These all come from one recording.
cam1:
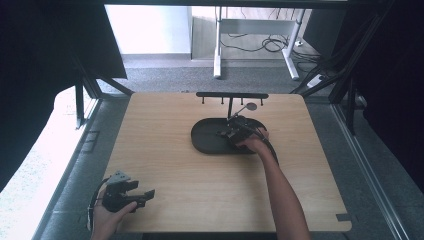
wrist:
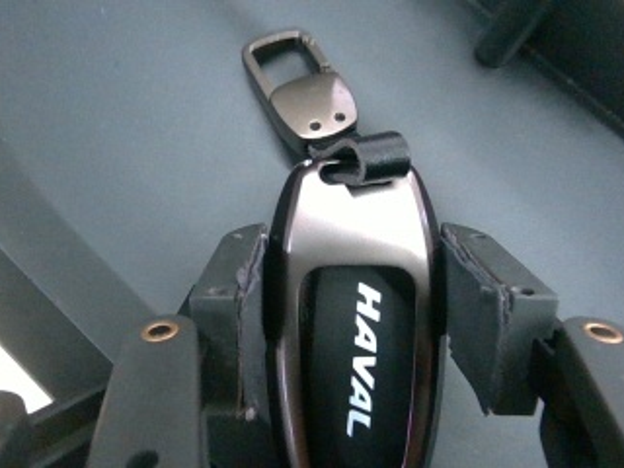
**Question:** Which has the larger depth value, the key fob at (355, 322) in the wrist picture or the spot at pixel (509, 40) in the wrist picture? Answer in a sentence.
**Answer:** That would be the spot at pixel (509, 40) in the wrist picture.

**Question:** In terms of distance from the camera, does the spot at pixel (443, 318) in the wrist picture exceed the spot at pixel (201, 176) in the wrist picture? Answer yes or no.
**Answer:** no

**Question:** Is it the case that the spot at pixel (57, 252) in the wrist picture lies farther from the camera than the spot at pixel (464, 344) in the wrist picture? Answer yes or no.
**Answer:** yes

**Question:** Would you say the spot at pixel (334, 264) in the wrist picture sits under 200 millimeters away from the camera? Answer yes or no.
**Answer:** yes

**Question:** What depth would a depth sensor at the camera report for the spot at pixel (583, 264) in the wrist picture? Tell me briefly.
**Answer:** Maybe 121 millimeters.

